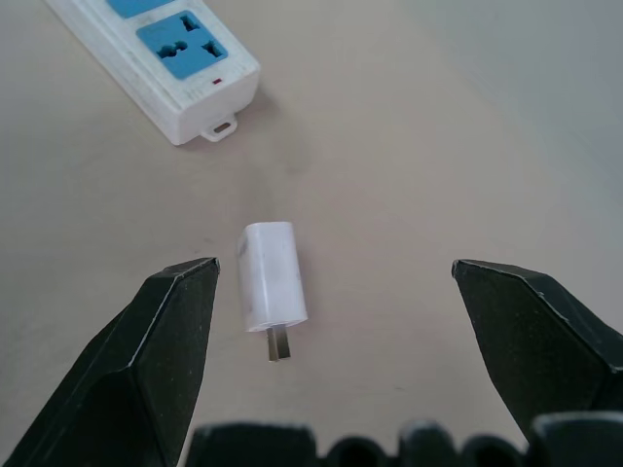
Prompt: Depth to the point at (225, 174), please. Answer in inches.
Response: 8.2 in

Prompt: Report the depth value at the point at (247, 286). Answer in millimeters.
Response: 177 mm

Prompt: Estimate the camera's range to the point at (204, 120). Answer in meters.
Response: 0.198 m

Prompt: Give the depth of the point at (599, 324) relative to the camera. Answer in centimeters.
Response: 6.4 cm

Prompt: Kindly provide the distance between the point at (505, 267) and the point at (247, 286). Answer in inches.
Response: 4.6 in

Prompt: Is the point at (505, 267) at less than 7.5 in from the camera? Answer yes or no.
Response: Yes

